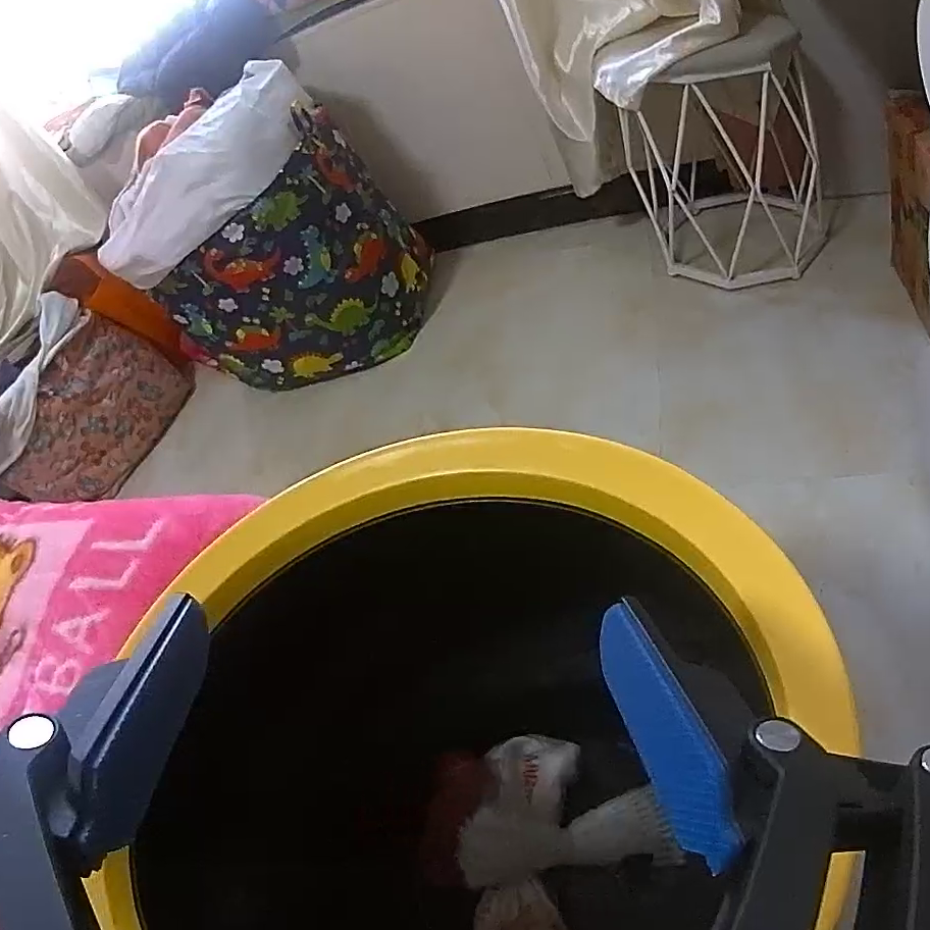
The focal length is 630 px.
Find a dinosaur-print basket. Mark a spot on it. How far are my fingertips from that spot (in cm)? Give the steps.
Where the fingertips would meet: pixel (410, 618), depth ~ 12.9 cm
Dinosaur-print basket: pixel (309, 285), depth ~ 111.7 cm
Ahead = object depth - fingertip depth = 111.7 - 12.9 = 98.8 cm
Right of the fingertips ~ -17.7 cm
Down from the fingertips ~ -33.1 cm
Total distance = sqrt(ahead**2 + right**2 + down**2) = sqrt(98.8**2 + (-17.7)**2 + (-33.1)**2) = 105.7 cm
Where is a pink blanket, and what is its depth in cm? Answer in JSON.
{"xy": [60, 584], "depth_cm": 34.6}
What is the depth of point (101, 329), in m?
1.432
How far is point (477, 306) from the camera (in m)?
1.275
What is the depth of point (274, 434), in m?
1.281
